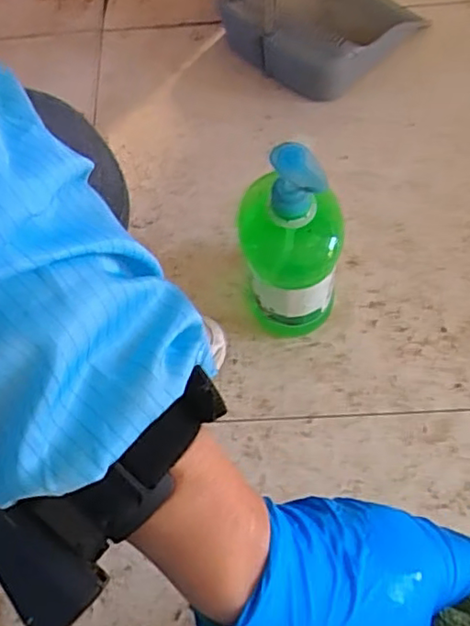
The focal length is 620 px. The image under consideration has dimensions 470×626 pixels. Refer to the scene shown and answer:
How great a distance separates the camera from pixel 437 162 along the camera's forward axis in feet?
2.760

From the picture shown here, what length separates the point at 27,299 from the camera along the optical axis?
198 mm

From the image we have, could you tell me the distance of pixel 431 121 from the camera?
87.1 cm

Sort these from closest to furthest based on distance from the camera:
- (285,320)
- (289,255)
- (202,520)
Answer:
(202,520) < (289,255) < (285,320)

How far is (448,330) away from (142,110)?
521 millimetres

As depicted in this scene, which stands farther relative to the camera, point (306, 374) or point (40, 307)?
point (306, 374)

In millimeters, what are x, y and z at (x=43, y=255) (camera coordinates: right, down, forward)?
(-60, -18, 194)

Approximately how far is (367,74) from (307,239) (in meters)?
0.435

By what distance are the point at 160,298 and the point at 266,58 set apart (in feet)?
2.471

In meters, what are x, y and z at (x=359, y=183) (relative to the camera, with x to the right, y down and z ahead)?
(0.166, -0.172, 0.823)

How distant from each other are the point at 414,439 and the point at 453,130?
447mm

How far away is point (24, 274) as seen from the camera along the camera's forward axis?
0.649ft

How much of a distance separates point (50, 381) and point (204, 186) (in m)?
0.674

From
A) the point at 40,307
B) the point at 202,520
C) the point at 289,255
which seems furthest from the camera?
the point at 289,255

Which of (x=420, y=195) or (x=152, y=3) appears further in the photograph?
(x=152, y=3)

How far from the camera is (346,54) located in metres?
0.824

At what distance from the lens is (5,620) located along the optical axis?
25.48 inches

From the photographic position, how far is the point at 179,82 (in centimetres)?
91.2

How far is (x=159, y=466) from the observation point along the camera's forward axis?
21.8cm

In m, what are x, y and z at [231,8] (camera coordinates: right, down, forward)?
(-0.005, -0.443, 0.889)

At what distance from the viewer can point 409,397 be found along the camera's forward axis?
2.307ft

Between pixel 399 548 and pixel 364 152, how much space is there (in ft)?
2.201

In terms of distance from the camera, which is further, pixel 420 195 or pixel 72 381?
pixel 420 195
